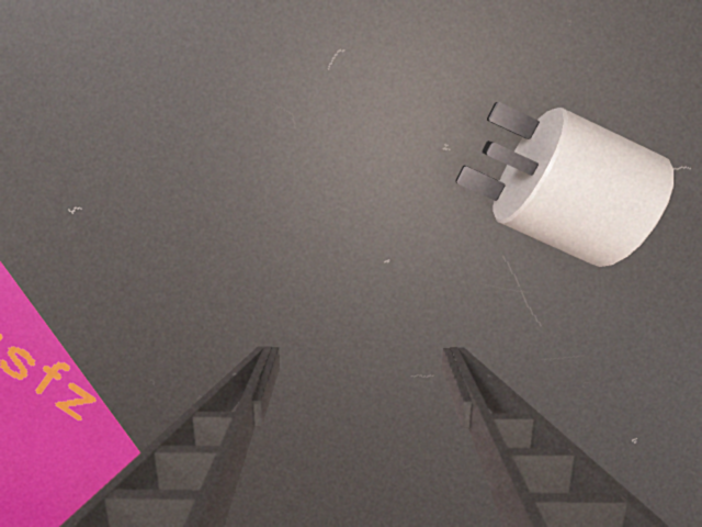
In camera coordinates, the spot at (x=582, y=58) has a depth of 16.0 cm.
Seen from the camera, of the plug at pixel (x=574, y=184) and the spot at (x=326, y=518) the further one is the spot at (x=326, y=518).
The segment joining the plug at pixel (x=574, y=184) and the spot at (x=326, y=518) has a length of 18.1 cm.
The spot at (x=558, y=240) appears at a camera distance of 14.8 cm.
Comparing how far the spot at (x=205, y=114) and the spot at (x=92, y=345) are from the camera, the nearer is the spot at (x=205, y=114).
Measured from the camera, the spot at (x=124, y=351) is 20.2 cm away.
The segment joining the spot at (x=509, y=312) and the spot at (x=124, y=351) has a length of 15.7 cm.
